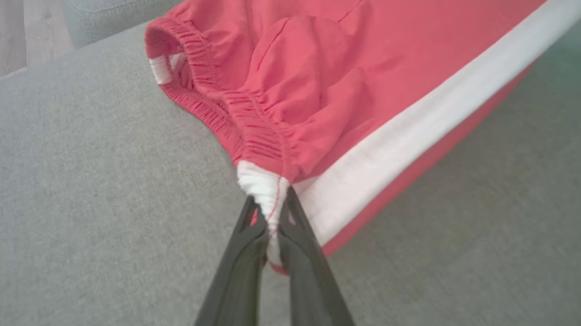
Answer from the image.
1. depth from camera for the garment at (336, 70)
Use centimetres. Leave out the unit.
19.2
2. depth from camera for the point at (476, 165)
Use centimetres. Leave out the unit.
17.5
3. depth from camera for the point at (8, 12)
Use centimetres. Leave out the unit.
104.9
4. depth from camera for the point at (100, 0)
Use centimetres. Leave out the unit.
38.6
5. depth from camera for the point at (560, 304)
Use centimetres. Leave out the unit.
14.2
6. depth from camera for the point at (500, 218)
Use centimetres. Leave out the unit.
16.0
